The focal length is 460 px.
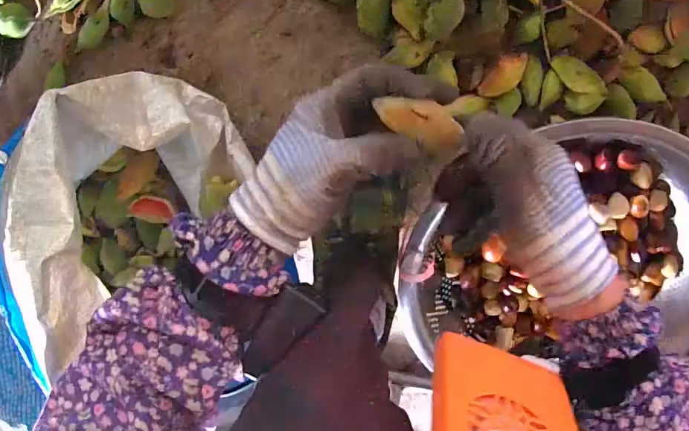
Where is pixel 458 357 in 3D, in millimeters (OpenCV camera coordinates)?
(63, 80, 243)

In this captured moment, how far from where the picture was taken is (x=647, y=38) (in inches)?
13.50

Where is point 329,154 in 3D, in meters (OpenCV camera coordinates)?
(-0.009, -0.035, 0.258)

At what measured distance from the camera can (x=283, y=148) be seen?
0.877 ft

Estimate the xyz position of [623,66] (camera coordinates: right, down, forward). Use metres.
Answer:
(0.259, -0.152, 0.364)

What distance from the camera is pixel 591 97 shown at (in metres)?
0.375

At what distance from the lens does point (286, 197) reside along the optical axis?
26.3 cm

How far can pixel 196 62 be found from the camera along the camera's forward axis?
444mm

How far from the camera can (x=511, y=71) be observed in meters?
0.386

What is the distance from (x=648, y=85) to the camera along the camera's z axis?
1.203 ft

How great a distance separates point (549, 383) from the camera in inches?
9.57

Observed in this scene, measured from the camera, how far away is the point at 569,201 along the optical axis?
9.25 inches
